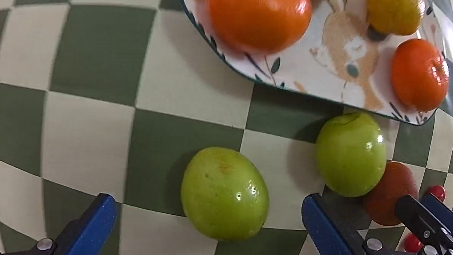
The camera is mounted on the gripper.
In terms of width, is the green apple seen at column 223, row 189 smaller than 0.08 metres? -> yes
in this photo, which way does the floral oval plate seen at column 336, row 63 have to slide to end up at the green apple: right or left? -> left
Vertically in the image, from the green apple to the floral oval plate seen at column 336, row 63: up or down? -> up
